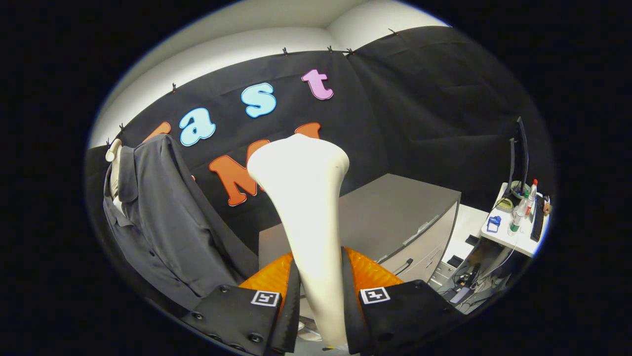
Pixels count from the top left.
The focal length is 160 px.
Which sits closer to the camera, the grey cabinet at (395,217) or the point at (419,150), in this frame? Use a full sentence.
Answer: Measured from the camera, the closer of the grey cabinet at (395,217) and the point at (419,150) is the grey cabinet at (395,217).
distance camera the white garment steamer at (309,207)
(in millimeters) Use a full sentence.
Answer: The distance from the camera to the white garment steamer at (309,207) comes out to 112 millimeters.
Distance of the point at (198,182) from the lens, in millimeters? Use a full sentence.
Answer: The z-distance from the camera to the point at (198,182) is 746 millimeters.
